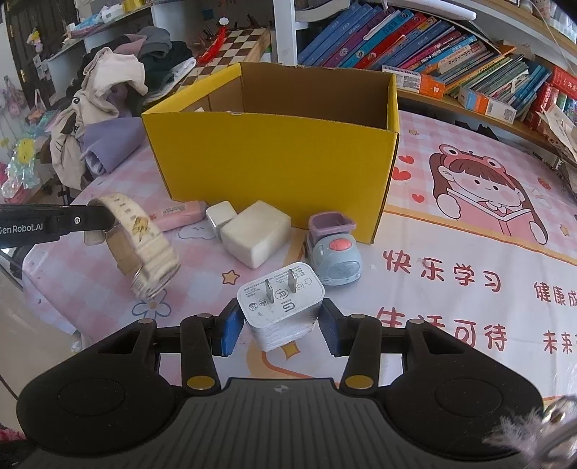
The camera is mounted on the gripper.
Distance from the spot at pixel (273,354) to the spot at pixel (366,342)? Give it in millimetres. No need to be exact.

About 128 mm, straight-line.

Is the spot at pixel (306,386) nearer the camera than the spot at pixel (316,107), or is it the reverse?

Pretty sure it's the spot at pixel (306,386).

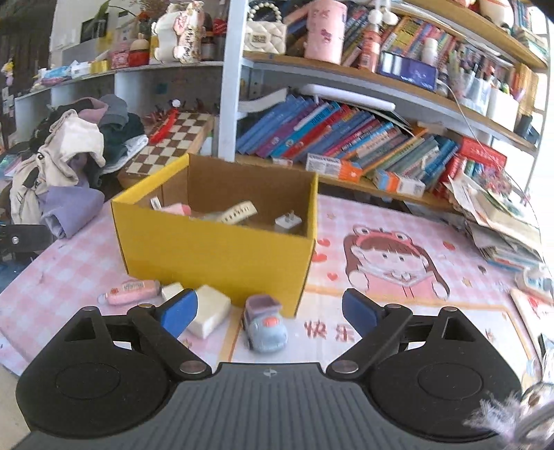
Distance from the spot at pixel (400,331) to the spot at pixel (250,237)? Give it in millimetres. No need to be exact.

About 193 mm, straight-line.

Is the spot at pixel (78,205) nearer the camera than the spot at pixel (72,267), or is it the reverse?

Pretty sure it's the spot at pixel (72,267).

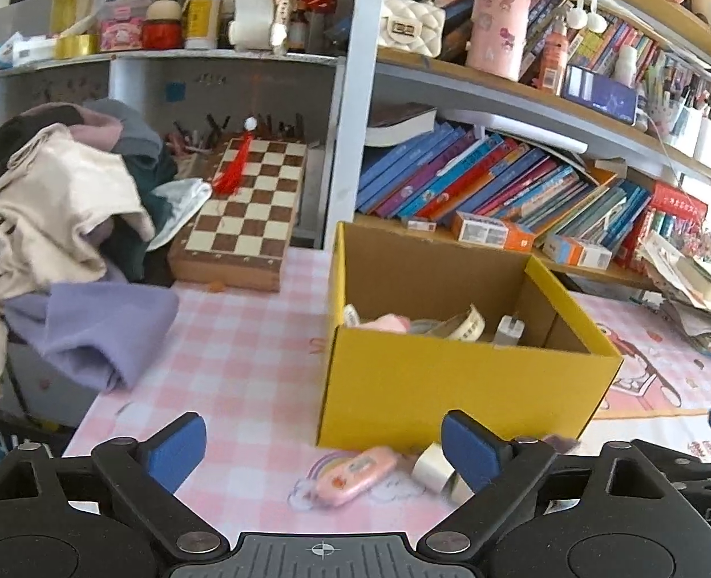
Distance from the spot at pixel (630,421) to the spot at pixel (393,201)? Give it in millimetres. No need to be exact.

About 519 mm, straight-line.

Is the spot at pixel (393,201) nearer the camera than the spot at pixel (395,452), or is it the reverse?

Pretty sure it's the spot at pixel (395,452).

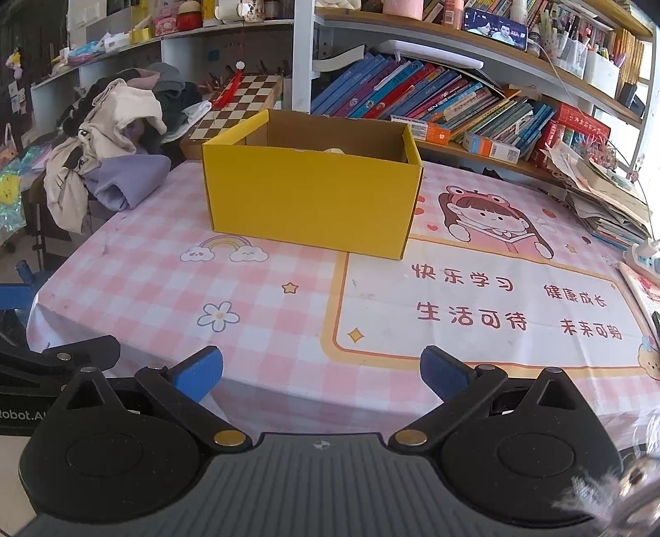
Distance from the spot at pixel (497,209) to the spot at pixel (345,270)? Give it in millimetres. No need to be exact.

About 360 mm, straight-line.

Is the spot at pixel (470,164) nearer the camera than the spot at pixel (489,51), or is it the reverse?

Pretty sure it's the spot at pixel (489,51).

